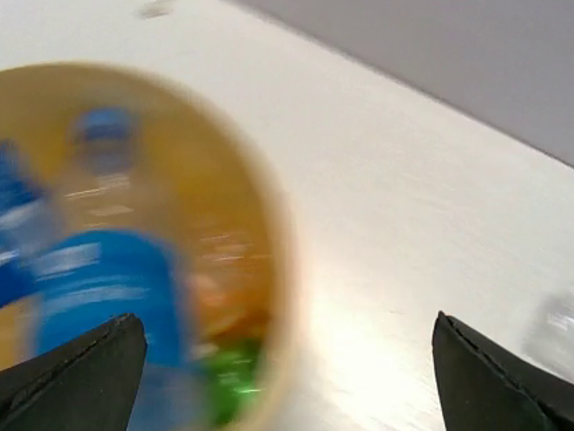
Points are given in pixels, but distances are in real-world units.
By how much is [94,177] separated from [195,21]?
33.7 centimetres

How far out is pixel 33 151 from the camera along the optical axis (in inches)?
12.16

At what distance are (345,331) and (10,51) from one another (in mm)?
459

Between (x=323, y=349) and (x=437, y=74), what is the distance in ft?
0.93

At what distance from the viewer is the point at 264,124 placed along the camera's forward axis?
545mm

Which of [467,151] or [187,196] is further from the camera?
[467,151]

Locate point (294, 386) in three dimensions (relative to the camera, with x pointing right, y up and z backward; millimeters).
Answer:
(6, -145, -446)

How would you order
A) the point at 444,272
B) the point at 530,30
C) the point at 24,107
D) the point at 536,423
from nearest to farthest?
the point at 536,423
the point at 24,107
the point at 530,30
the point at 444,272

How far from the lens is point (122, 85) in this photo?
29.1 cm

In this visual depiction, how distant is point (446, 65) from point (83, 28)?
38.4 cm

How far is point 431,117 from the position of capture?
1.767 feet

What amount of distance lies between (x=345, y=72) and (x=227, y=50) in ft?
0.41

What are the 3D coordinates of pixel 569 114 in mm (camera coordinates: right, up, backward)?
(247, 88, -467)

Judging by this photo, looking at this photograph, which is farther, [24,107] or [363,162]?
[363,162]

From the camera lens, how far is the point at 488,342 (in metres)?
0.12

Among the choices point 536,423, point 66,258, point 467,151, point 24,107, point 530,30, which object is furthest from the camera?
point 467,151

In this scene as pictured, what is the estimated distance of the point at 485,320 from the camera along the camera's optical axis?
1.502 feet

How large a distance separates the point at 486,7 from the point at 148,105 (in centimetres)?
29.0

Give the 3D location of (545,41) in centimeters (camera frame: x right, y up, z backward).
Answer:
(20.4, 13.6, -42.6)

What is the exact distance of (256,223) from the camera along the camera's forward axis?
0.30m

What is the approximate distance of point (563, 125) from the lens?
480mm

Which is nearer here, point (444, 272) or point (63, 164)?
point (63, 164)

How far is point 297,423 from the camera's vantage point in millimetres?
434
